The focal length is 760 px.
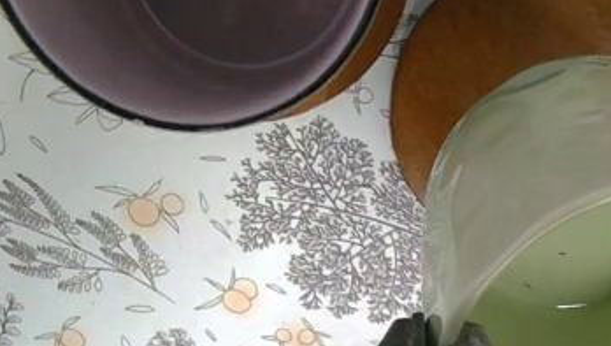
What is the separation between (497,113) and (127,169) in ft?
0.515

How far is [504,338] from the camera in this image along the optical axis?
0.193 metres

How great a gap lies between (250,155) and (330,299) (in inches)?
2.48

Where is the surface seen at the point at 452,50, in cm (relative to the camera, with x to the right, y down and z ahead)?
(5.1, -4.2, 26.1)

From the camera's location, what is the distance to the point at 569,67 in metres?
0.183

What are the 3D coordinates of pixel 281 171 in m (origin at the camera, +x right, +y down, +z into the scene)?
(-0.008, 0.000, 0.287)

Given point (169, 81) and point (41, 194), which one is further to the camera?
point (41, 194)

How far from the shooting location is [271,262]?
295 millimetres

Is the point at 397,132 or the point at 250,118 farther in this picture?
the point at 397,132

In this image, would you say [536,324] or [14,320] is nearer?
[536,324]

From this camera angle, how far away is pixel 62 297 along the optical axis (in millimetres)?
305

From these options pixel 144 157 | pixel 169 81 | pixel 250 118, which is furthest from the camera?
pixel 144 157

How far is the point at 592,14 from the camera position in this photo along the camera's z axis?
0.254 m

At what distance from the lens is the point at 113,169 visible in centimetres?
29.3

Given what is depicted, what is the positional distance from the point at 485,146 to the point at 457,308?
0.181 feet

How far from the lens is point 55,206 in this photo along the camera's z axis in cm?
29.8

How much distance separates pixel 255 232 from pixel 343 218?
0.110 ft

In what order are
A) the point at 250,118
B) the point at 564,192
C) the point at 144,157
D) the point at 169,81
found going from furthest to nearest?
the point at 144,157 → the point at 169,81 → the point at 250,118 → the point at 564,192

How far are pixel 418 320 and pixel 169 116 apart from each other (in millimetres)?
81

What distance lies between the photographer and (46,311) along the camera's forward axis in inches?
12.09

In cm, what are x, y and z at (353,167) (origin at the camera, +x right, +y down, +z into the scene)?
(1.9, -0.2, 28.4)

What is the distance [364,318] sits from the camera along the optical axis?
296 millimetres

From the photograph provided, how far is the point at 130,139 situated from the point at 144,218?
30 millimetres
